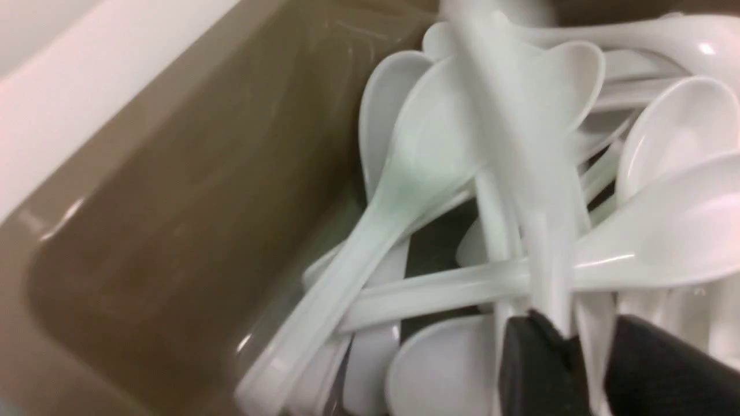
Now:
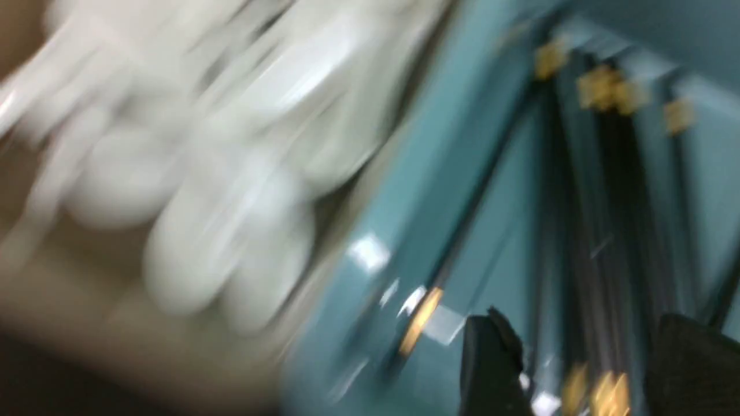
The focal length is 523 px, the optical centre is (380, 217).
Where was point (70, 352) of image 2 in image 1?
out of view
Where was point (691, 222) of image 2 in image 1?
out of view
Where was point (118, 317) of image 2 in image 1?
out of view
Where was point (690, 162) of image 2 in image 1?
out of view
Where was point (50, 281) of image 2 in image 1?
out of view
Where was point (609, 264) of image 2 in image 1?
out of view
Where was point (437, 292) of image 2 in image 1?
out of view
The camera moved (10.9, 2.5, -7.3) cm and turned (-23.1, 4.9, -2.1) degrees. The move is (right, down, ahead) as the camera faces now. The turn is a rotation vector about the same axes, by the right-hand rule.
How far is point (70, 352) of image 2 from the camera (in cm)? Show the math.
Same point in image 1: out of view, so can't triangulate
Depth by eye ≈ 25.5 cm
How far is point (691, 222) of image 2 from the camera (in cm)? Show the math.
Same point in image 1: out of view, so can't triangulate
Depth by eye ≈ 27.4 cm
